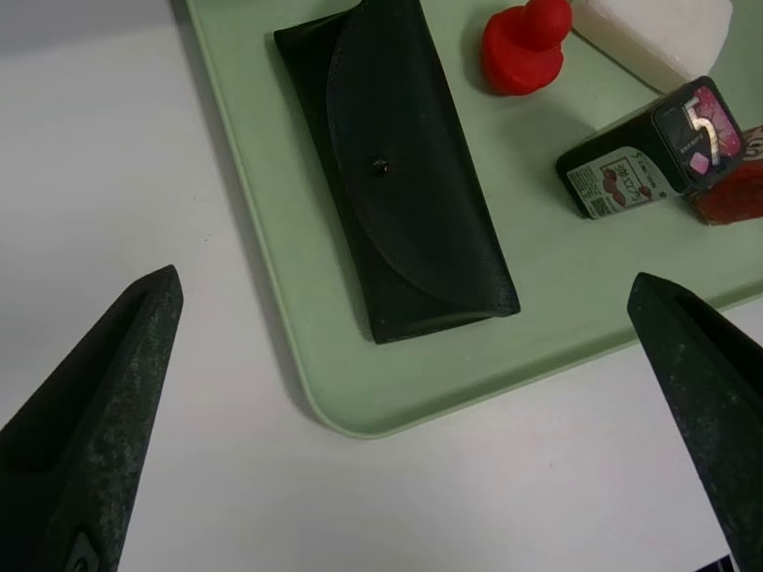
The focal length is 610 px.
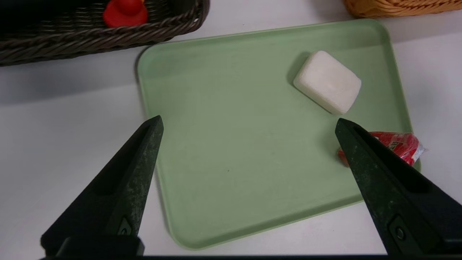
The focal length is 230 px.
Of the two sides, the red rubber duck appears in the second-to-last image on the right.
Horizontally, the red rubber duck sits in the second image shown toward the left.
